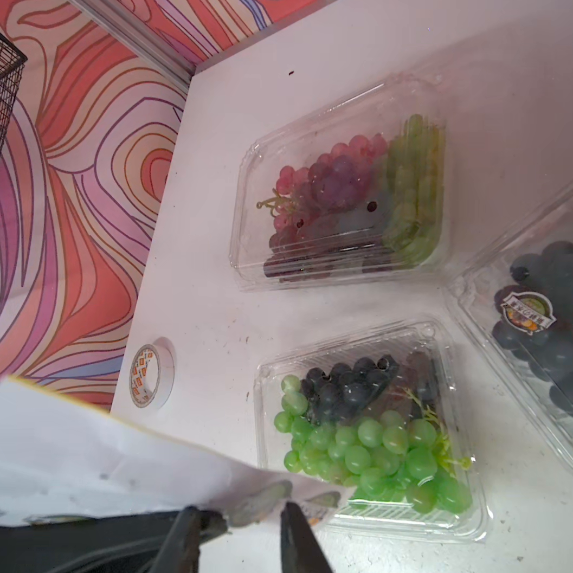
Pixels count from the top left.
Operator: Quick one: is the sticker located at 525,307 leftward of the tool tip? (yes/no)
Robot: no
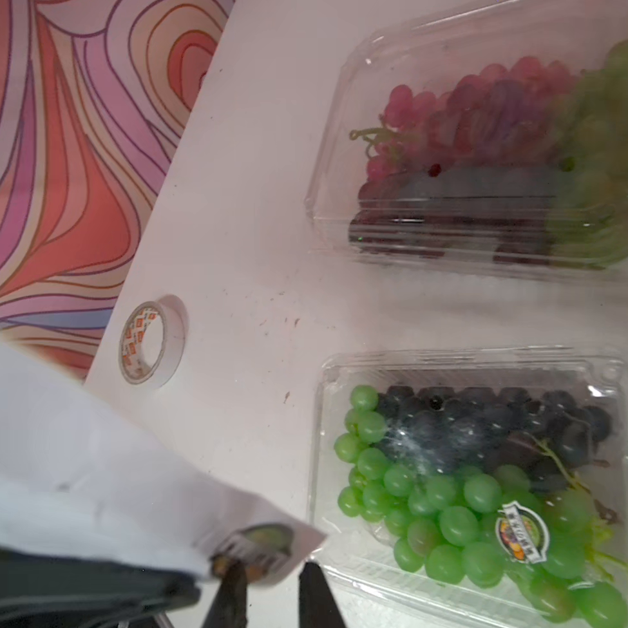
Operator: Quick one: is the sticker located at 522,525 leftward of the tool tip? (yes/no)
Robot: no
